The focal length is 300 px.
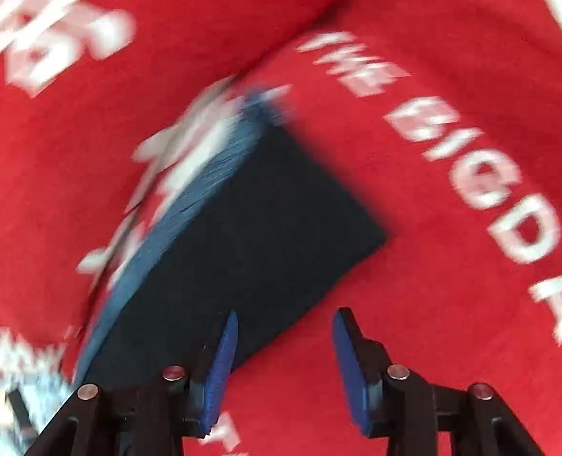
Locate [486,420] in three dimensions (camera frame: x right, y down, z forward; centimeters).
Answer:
(5.2, 4.8, 4.9)

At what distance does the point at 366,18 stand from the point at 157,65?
200mm

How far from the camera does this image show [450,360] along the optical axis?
0.139 m

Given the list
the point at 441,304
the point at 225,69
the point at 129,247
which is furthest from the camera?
the point at 129,247

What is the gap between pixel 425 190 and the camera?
17.4 centimetres

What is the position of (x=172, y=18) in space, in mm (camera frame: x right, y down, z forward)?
(-93, -181, 194)

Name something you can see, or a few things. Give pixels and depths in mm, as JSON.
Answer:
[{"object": "red cover", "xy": [458, 299], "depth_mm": 146}]

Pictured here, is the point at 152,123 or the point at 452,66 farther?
the point at 152,123

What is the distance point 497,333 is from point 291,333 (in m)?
0.142

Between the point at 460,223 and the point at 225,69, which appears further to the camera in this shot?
the point at 225,69

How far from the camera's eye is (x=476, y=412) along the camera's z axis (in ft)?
0.173

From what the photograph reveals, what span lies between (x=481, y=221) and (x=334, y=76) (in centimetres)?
17.1

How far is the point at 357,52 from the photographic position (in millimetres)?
230

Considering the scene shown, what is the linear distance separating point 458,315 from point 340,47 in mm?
246

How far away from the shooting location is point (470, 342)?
0.445 ft

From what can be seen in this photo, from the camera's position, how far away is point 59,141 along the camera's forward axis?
22.7 centimetres

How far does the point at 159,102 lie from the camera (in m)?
0.255

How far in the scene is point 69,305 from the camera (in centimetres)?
41.3
